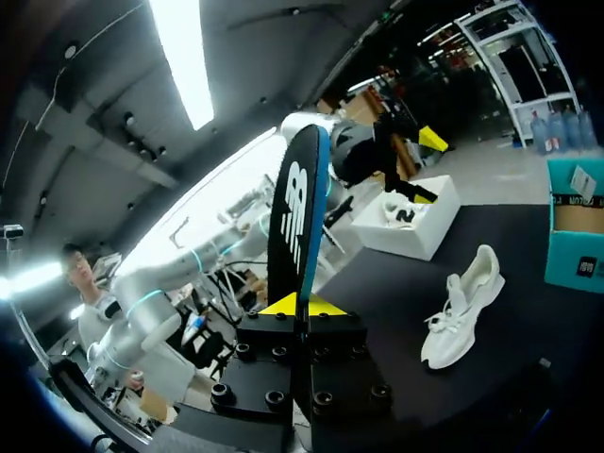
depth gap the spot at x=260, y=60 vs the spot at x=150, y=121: 0.61 m
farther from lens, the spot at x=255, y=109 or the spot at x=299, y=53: the spot at x=255, y=109
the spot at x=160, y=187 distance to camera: 4.01 m
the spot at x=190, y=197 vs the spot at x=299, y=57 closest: the spot at x=299, y=57
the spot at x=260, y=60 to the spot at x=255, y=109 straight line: 1.86 m
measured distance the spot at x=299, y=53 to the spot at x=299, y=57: 0.15 m
